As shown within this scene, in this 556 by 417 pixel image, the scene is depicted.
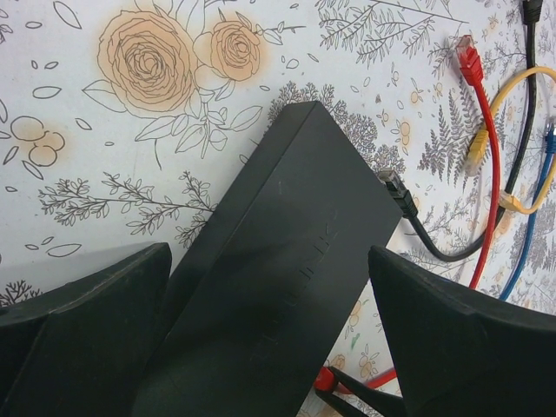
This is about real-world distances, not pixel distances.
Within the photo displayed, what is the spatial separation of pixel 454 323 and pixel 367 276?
0.12 metres

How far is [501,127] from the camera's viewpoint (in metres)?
0.34

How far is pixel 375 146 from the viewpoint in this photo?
226mm

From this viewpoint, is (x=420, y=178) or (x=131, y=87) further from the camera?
(x=420, y=178)

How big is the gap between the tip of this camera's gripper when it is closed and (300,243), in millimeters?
22

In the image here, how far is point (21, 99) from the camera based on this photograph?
0.374 feet

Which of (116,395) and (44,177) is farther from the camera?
(44,177)

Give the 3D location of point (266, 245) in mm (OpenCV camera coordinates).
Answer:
(-2, 15, 154)

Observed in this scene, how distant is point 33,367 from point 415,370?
0.322 ft

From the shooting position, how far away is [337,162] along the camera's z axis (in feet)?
0.56

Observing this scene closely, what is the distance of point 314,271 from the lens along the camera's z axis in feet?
0.57

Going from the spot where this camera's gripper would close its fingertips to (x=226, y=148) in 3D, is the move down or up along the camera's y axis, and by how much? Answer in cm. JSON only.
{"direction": "up", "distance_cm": 4.8}

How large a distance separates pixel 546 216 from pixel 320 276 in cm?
45.9

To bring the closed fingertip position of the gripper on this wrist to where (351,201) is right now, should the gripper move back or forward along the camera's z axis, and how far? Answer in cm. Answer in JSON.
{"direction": "forward", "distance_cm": 3.3}

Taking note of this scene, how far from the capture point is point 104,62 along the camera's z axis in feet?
0.41

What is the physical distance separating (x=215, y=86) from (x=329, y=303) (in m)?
0.12

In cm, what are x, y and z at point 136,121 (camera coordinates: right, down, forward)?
(-5.4, -3.6, 13.6)

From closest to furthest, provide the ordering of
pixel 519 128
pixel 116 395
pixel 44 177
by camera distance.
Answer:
1. pixel 116 395
2. pixel 44 177
3. pixel 519 128

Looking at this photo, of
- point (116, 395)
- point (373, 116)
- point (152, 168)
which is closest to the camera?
point (116, 395)

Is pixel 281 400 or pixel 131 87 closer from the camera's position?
pixel 131 87

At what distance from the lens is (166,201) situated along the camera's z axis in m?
0.15

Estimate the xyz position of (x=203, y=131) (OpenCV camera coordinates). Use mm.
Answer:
(-30, -36, 154)

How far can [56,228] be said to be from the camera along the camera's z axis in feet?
0.41

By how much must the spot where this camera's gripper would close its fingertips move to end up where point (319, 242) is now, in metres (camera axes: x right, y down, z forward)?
(0.026, -0.002, 0.024)

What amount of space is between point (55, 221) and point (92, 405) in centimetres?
6.9

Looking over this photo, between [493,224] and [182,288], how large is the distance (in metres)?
0.32

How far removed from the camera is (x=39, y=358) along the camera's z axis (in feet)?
0.22
